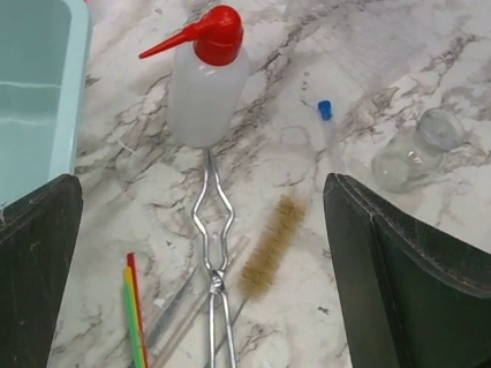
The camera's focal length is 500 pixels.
- To crop this photo so the blue cap located at x=324, y=105 is cut out but the bottle located at x=409, y=157 stays in, which side should be trimmed: right or left?
- left
- If an object at the centre and the bottle located at x=409, y=157 were listed from right to left, would the bottle located at x=409, y=157 be listed before or after the centre object?
- before
